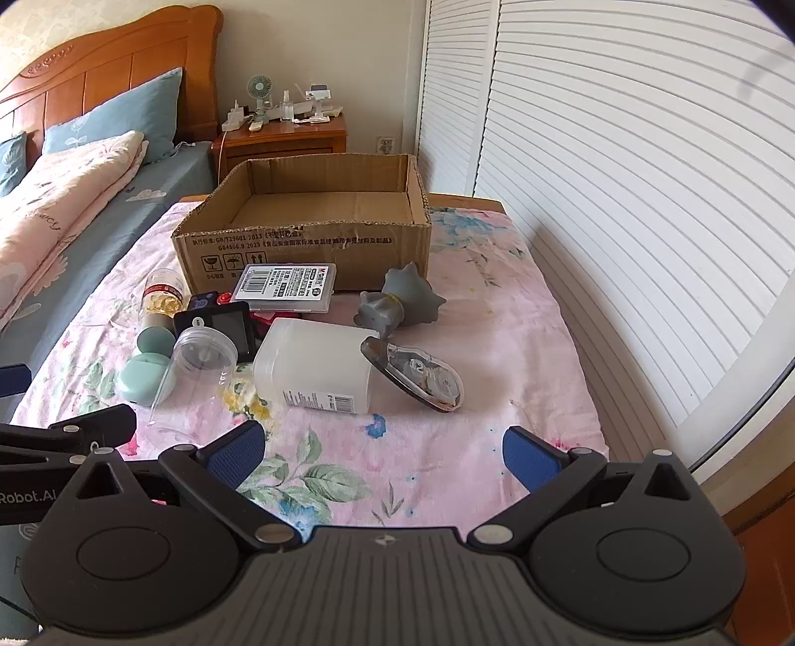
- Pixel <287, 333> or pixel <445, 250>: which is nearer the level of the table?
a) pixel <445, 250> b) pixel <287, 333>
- a
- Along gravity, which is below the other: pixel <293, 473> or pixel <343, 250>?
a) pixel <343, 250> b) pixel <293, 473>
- b
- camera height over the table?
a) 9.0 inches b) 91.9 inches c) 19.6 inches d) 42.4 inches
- a
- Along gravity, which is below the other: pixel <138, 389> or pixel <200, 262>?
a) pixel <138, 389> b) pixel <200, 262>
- a
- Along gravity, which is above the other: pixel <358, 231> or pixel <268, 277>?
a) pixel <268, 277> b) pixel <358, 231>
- b
